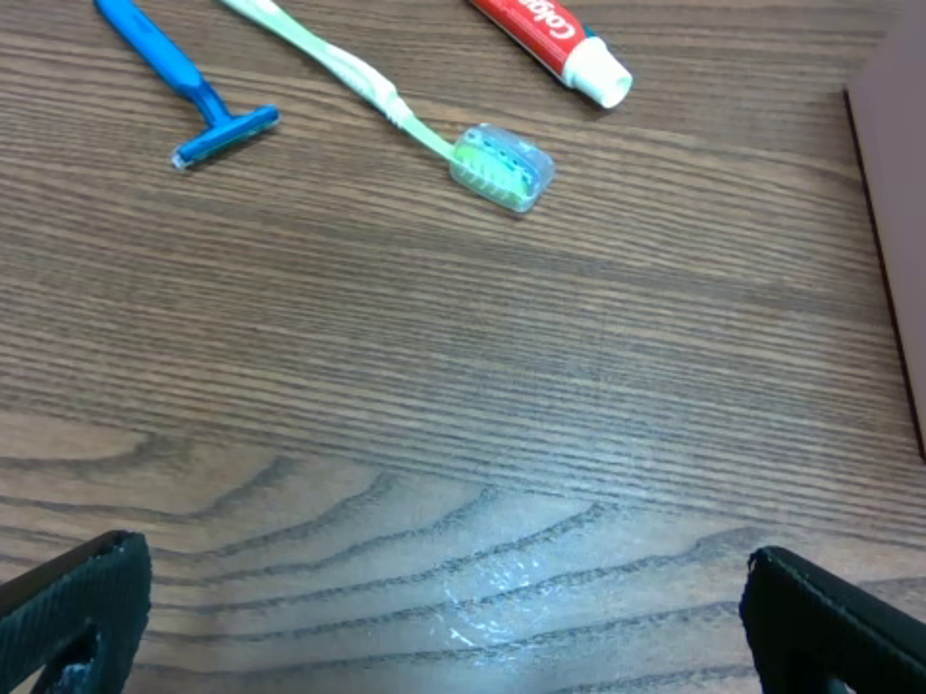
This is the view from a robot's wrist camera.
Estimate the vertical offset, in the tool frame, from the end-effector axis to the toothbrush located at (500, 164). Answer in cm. Up: 3 centimeters.
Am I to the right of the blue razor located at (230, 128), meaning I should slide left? Yep.
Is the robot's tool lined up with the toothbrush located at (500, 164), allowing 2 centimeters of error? Nope.
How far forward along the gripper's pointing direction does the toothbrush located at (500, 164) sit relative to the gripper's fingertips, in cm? 16 centimeters.
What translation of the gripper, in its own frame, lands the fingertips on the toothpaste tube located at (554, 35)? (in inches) Right: 2 inches / up: 3 inches / forward: 9 inches.
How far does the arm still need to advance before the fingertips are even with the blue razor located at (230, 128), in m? 0.17 meters.
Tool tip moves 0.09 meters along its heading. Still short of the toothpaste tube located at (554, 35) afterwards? Yep.
